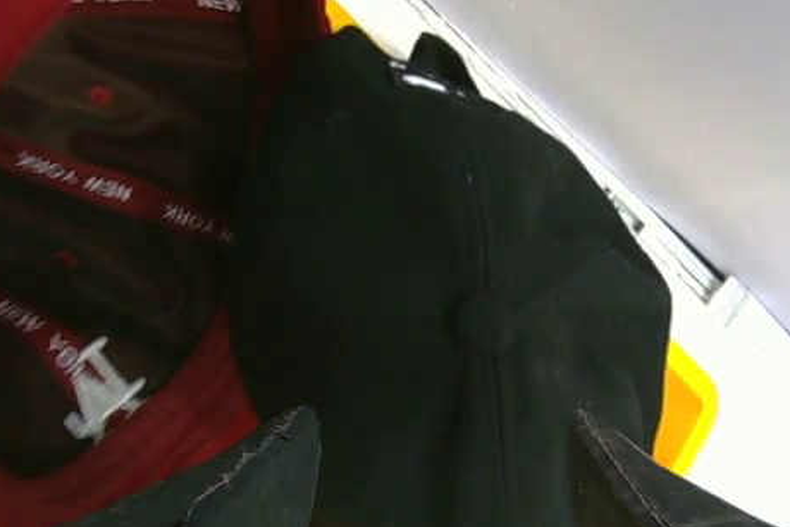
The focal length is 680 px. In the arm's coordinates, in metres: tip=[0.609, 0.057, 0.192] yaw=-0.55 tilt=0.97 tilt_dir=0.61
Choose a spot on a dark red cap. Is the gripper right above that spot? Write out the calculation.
Dark red cap: at (81, 276)
Where the gripper would land: (371, 406)
Error right in the picture ≈ -0.069 m
Error up in the picture ≈ 0.040 m
Picture right, in the arm's axes = (cos(yaw), sin(yaw)) = (cos(-0.55), sin(-0.55)) = (0.853, -0.523)
Picture up, in the arm's axes = (-sin(yaw), cos(yaw)) = (0.523, 0.853)
Move = error right × picture right + error up × picture up = -0.069 × (0.853, -0.523) + 0.040 × (0.523, 0.853) = (-0.038, 0.070) m
Target = tip + move = (0.609, 0.057) + (-0.038, 0.070) = (0.571, 0.127) m
Length of the move = √((-0.038)² + 0.070²) = 0.080 m
Lined up (within 0.02 m)? 0.080 ≥ 0.02, so no
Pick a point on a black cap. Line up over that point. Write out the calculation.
Black cap: at (441, 276)
Where the gripper would land: (371, 406)
Error right in the picture ≈ 0.014 m
Error up in the picture ≈ 0.034 m
Picture right, in the arm's axes = (cos(yaw), sin(yaw)) = (cos(-0.55), sin(-0.55)) = (0.853, -0.523)
Picture up, in the arm's axes = (-sin(yaw), cos(yaw)) = (0.523, 0.853)
Move = error right × picture right + error up × picture up = 0.014 × (0.853, -0.523) + 0.034 × (0.523, 0.853) = (0.030, 0.022) m
Target = tip + move = (0.609, 0.057) + (0.030, 0.022) = (0.639, 0.079) m
Length of the move = √(0.030² + 0.022²) = 0.037 m
Lined up already (within 0.02 m)? 0.037 ≥ 0.02, so no
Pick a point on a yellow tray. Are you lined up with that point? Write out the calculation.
Yellow tray: at (684, 393)
Where the gripper would land: (371, 406)
Error right in the picture ≈ 0.187 m
Error up in the picture ≈ -0.011 m
Picture right, in the arm's axes = (cos(yaw), sin(yaw)) = (cos(-0.55), sin(-0.55)) = (0.853, -0.523)
Picture up, in the arm's axes = (-sin(yaw), cos(yaw)) = (0.523, 0.853)
Move = error right × picture right + error up × picture up = 0.187 × (0.853, -0.523) + (-0.011) × (0.523, 0.853) = (0.154, -0.107) m
Target = tip + move = (0.609, 0.057) + (0.154, -0.107) = (0.763, -0.050) m
Length of the move = √(0.154² + (-0.107)²) = 0.188 m
Lined up (within 0.02 m)? 0.188 ≥ 0.02, so no
